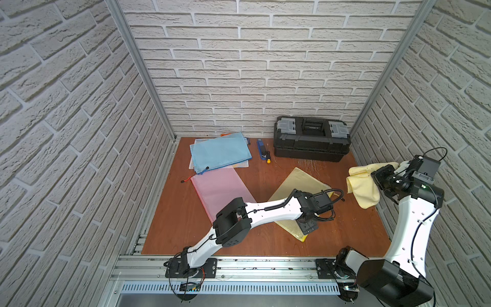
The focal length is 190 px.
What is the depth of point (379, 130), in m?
0.988
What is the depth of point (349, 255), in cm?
65.0
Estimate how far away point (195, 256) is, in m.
0.609
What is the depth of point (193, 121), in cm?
118.0
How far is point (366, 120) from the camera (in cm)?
110.4
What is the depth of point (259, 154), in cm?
114.5
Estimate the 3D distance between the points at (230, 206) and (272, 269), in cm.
43.1
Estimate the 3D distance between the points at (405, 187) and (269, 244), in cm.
56.3
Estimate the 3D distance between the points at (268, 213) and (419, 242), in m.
0.341
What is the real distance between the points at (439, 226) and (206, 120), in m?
1.191
